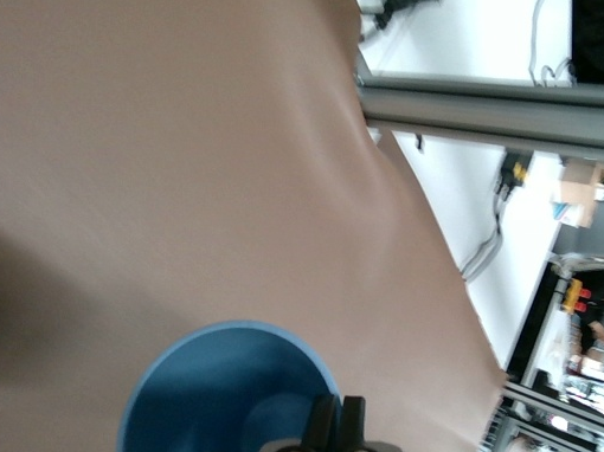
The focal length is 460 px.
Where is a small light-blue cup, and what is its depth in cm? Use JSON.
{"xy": [236, 387], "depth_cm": 20.4}
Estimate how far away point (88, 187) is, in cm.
26.3
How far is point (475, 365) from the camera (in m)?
1.120
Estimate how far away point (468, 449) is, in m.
1.296
